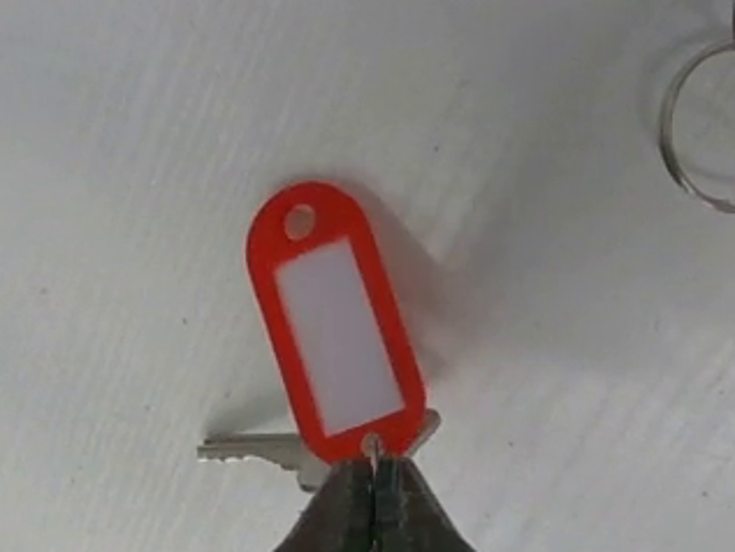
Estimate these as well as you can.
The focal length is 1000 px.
Relative to the point at (478, 504), how far back does the point at (1, 432) sit?
Answer: 2.9 cm
Which is closer to where the photo was taken from, the point at (147, 520) or the point at (585, 284)?
[A] the point at (147, 520) [B] the point at (585, 284)
Answer: B
Which one's nearer, the point at (165, 358) or the point at (323, 38)?
[A] the point at (323, 38) [B] the point at (165, 358)
Answer: A
